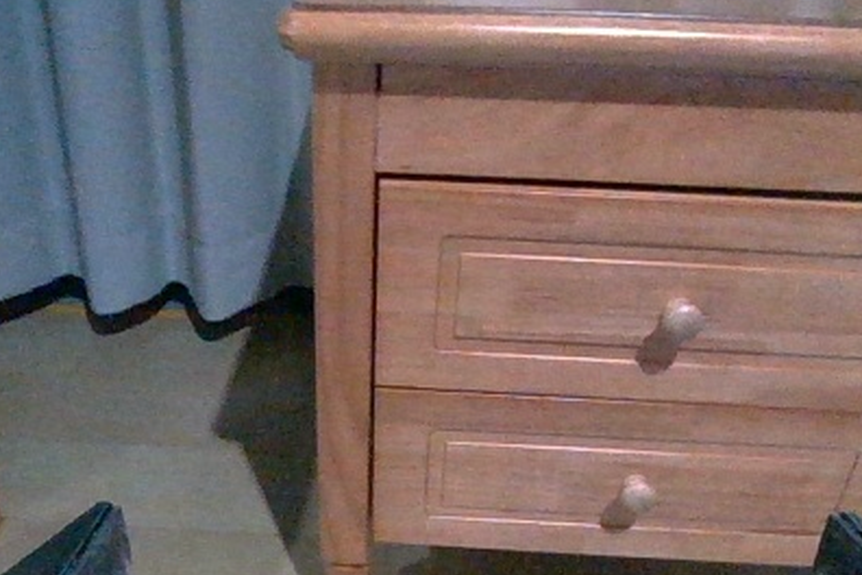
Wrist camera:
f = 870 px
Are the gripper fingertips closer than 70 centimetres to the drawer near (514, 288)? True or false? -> True.
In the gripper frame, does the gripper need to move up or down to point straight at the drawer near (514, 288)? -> Down.
